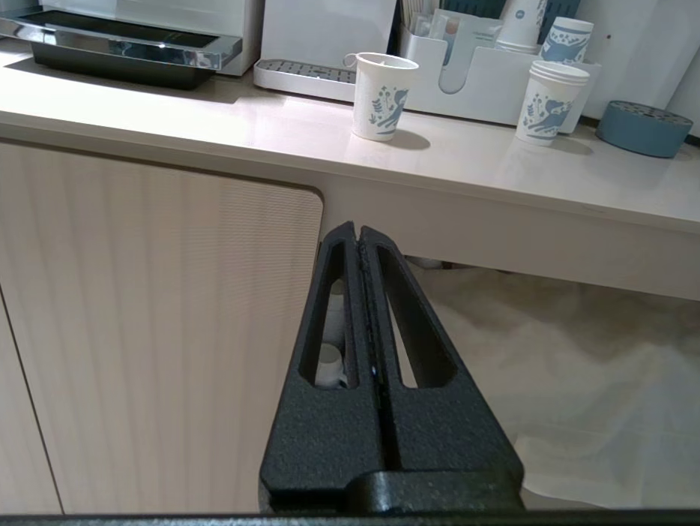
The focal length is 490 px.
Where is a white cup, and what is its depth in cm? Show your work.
Position in the image: (569, 35)
Edge pixels: (547, 35), (586, 46)
Apparent size = √((586 - 547)² + (46 - 35)²) = 41 px
True size ≈ 5.5 cm
Distance = focal length · true size / apparent size = 490 · 5.5 / 41 = 65.7 cm
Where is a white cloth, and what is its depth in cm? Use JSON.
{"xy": [602, 365], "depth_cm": 79.5}
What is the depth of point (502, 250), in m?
0.57
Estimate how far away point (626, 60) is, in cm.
75.6
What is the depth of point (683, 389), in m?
0.80
